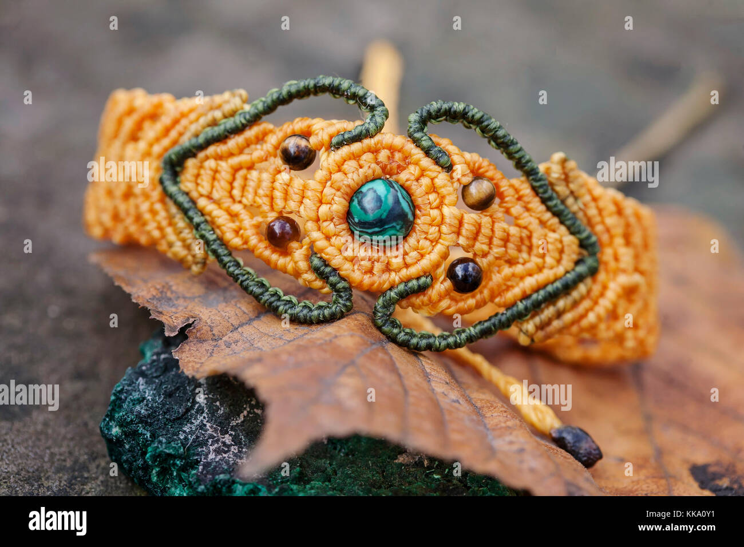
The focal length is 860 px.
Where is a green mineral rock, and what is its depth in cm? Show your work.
Position in the image: (228, 428)
Edges: (109, 410), (511, 494)
Apparent size = sqrt((511 - 109)^2 + (494 - 410)^2) = 411 px
Actual size: about 4.5 cm
Distance = focal length * actual size / apparent size = 860 * 4.5 / 411 = 9.4 cm
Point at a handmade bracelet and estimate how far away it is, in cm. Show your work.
Position in the image: (387, 224)
Edges: (102, 143), (651, 300)
Apparent size = sqrt((651 - 102)^2 + (300 - 143)^2) = 571 px
Actual size: about 7.0 cm
Distance = focal length * actual size / apparent size = 860 * 7.0 / 571 = 10.5 cm
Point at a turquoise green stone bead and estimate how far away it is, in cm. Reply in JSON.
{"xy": [381, 210], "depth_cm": 9.9}
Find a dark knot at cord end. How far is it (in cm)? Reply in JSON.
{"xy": [577, 444], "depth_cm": 10.4}
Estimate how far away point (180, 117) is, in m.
0.11
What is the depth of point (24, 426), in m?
0.11
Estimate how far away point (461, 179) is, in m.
0.10
